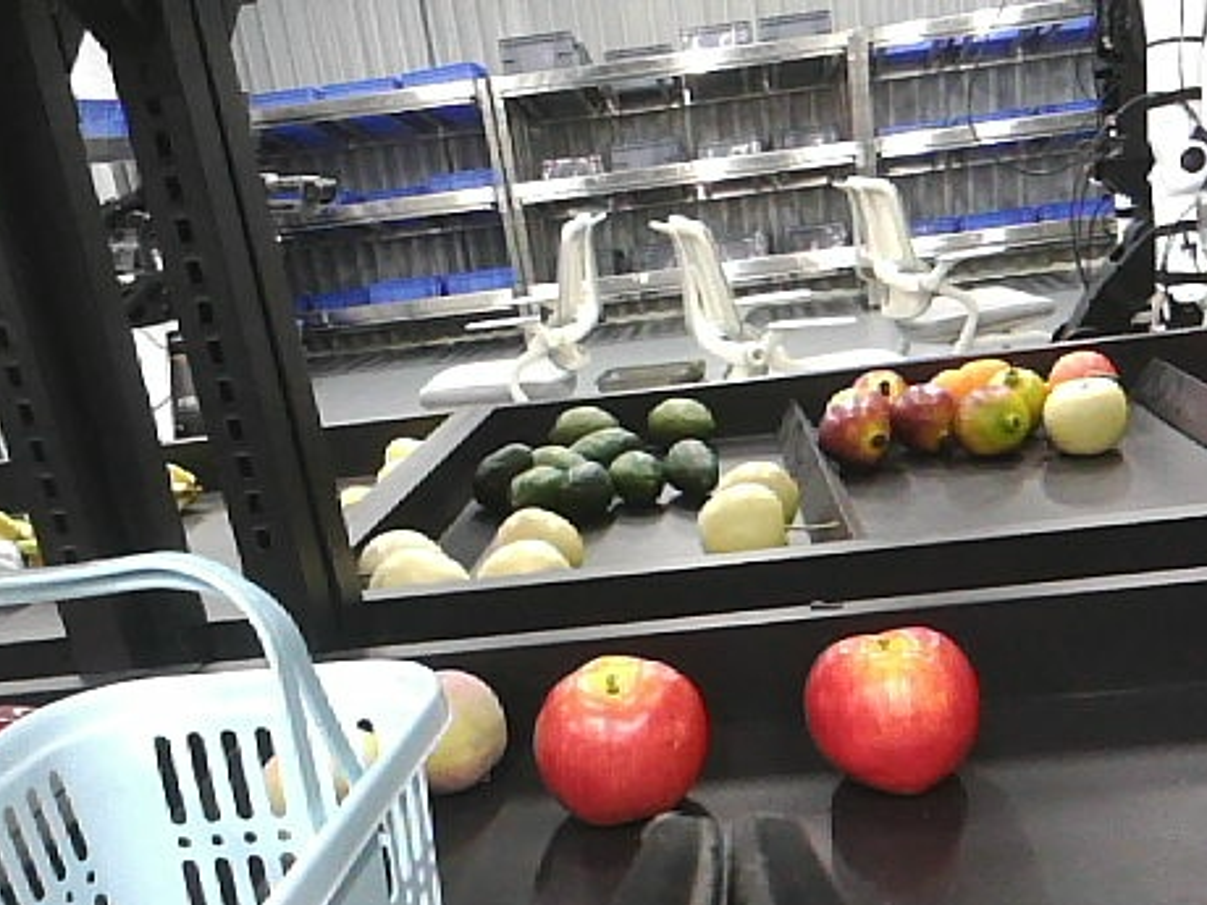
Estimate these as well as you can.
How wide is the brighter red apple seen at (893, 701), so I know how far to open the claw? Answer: roughly 9.5 centimetres
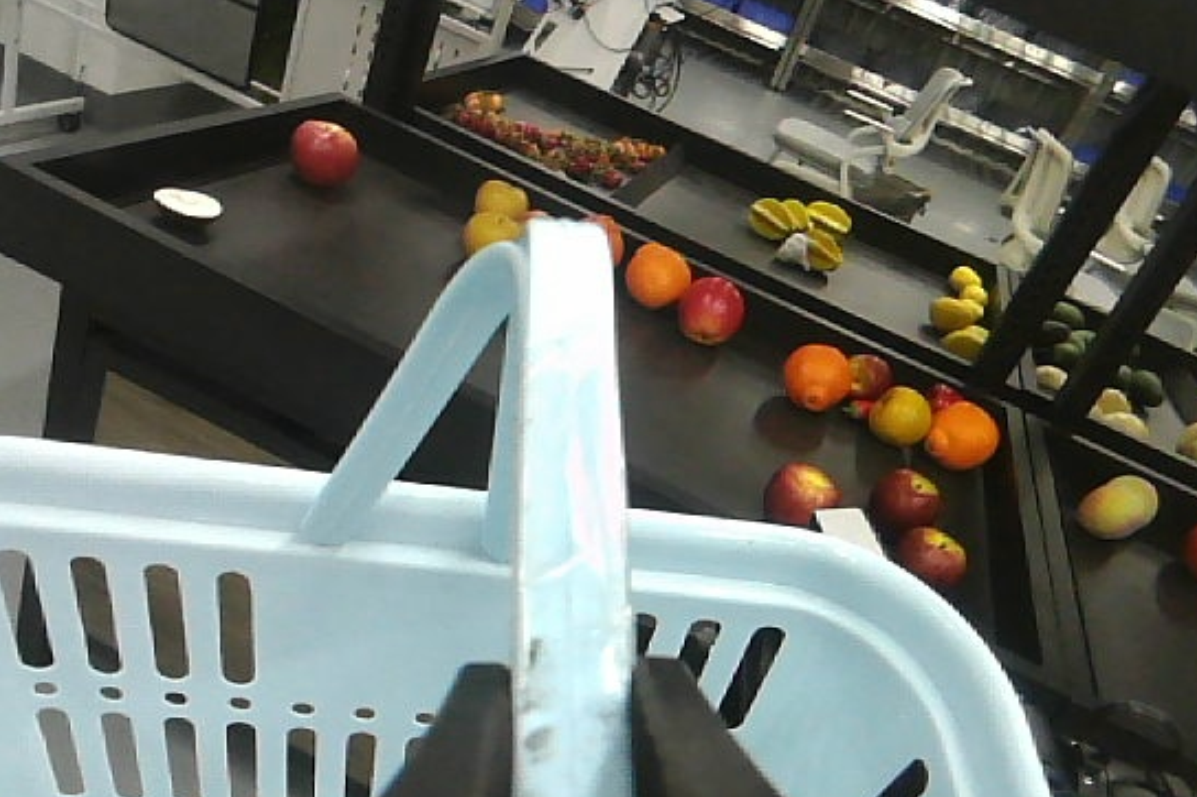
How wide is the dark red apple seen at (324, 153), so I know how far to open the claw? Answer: roughly 9.1 centimetres
